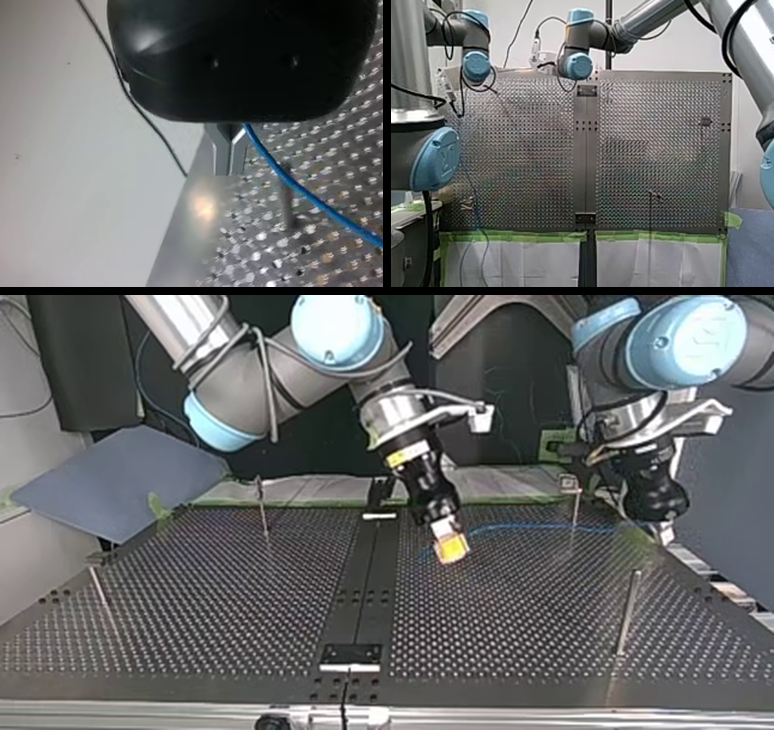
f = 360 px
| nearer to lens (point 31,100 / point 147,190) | point 147,190 |
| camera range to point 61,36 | 1.50 m |
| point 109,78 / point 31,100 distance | 0.32 m |
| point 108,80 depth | 1.32 m |
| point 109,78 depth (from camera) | 1.33 m |
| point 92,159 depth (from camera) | 1.19 m |
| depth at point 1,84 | 1.48 m |
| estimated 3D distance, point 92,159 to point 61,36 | 0.61 m |
